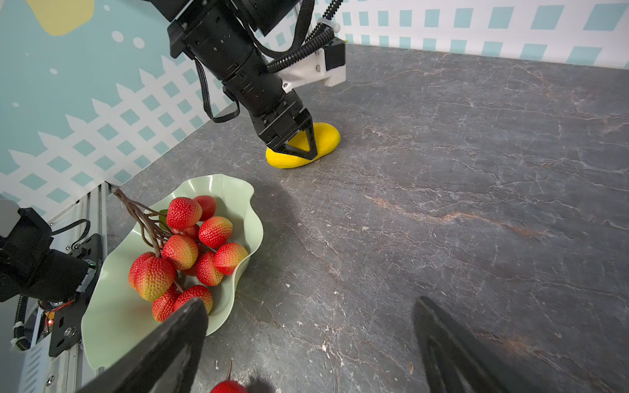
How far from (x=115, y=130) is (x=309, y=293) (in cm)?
63.0

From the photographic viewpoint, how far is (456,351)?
0.214 ft

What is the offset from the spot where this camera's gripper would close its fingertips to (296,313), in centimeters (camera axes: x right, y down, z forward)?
(-1.3, 7.9, 14.5)

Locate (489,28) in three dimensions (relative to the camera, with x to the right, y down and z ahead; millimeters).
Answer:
(324, -266, 395)

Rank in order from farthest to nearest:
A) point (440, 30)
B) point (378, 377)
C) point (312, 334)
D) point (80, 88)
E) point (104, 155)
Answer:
point (104, 155), point (80, 88), point (440, 30), point (312, 334), point (378, 377)

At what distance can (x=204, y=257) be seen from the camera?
27.3 centimetres

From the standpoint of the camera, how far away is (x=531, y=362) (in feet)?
0.544

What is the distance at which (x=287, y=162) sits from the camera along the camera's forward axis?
0.355 metres

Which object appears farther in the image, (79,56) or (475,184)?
(79,56)

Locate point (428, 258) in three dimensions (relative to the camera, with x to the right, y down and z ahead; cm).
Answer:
(12.5, 7.0, 22.9)

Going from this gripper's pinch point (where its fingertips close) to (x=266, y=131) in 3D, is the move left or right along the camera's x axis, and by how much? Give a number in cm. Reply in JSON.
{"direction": "left", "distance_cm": 5.1}

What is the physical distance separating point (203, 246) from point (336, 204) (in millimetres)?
181

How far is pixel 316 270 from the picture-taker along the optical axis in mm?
260

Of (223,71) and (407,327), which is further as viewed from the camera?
(223,71)

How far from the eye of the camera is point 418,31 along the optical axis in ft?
1.597

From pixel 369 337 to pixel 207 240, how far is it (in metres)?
0.204

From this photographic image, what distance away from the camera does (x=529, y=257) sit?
0.666ft

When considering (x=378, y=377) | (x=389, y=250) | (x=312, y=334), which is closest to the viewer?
(x=378, y=377)

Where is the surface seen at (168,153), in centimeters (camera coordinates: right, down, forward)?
(-36.1, -8.1, 56.5)

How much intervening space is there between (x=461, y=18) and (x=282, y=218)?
0.481m

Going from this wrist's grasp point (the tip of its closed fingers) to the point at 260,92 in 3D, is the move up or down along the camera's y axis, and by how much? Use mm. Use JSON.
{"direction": "up", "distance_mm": 153}

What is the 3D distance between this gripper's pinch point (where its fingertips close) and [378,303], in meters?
0.155

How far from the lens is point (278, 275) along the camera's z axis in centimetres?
27.1

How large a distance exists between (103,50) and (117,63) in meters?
0.029

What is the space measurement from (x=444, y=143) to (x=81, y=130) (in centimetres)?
75.8

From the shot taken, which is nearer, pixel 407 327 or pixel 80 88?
pixel 407 327

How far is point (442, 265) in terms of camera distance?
221 mm
